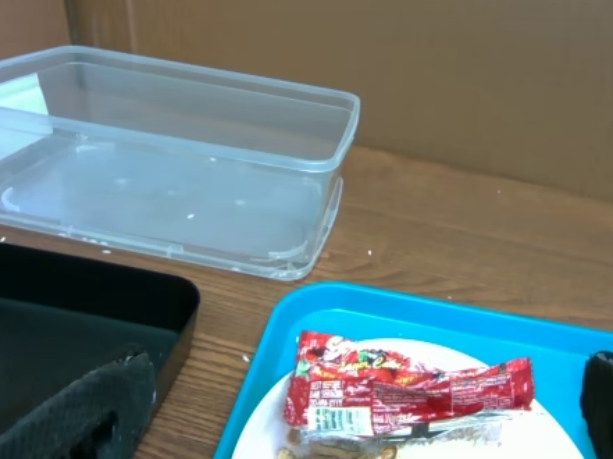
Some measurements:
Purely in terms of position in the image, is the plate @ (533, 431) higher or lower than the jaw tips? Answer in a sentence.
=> The plate @ (533, 431) is lower in the image.
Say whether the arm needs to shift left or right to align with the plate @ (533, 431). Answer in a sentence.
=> Compared with the jaws, the plate @ (533, 431) is off to the right.
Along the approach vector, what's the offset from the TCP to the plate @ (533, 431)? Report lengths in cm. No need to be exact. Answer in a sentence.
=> In the gripper's forward direction, the gap from the tips to the plate @ (533, 431) measures 10cm.
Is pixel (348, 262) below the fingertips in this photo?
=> No.
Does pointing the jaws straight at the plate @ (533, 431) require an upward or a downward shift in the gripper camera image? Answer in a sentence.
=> From the wrist cam's viewpoint, getting the tool on the plate @ (533, 431) means going down.
